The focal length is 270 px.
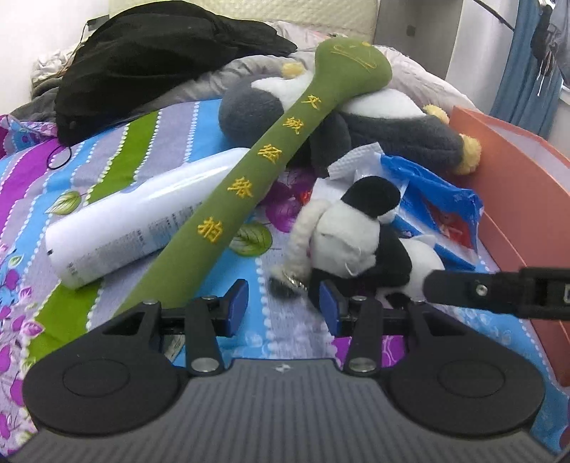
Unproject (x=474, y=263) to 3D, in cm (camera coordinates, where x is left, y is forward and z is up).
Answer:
(-19.8, 22.3, -4.0)

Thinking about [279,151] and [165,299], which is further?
[279,151]

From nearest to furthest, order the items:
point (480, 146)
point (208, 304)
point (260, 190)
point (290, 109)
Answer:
point (208, 304) < point (260, 190) < point (290, 109) < point (480, 146)

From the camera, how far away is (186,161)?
311 mm

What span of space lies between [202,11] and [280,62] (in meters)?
0.212

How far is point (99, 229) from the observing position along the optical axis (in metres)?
0.165

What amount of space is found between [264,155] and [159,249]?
0.378 feet

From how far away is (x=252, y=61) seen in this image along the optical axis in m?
0.423

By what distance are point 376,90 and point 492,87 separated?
2307 mm

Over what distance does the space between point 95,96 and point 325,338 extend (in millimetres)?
468

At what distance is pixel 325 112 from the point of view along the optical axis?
0.232m

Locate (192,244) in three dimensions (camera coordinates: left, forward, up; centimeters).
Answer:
(5.7, 15.8, -1.2)

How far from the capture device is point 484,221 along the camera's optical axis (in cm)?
25.0

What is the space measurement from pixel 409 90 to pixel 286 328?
1.912 feet

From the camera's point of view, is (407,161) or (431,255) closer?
(431,255)

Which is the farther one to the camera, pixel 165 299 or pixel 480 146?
pixel 480 146

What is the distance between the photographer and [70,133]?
326mm

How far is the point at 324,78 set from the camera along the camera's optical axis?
0.246 meters

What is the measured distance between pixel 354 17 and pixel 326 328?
2.014m

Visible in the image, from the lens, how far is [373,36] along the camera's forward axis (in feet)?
5.012

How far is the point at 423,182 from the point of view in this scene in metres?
0.199

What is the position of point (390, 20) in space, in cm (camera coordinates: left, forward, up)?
(-80.9, 145.3, 153.9)

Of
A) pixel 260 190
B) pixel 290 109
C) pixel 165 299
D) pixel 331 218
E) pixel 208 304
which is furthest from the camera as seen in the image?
pixel 290 109
